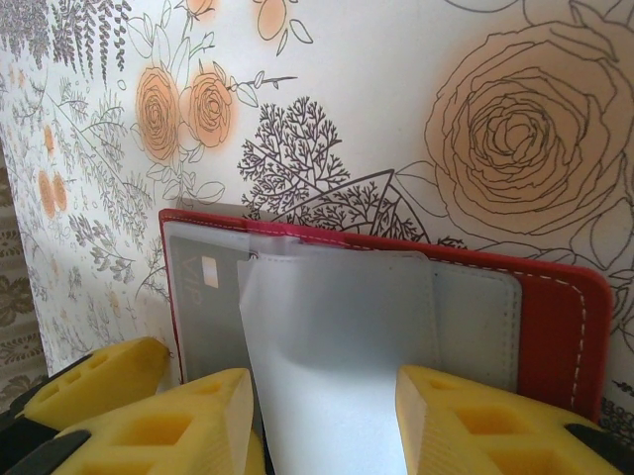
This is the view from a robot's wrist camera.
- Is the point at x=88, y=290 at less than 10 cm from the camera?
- no
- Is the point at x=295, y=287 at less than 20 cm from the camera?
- yes
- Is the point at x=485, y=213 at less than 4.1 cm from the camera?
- no
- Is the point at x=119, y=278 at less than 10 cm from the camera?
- no
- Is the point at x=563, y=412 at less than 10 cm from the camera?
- yes
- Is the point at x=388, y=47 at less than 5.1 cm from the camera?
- no
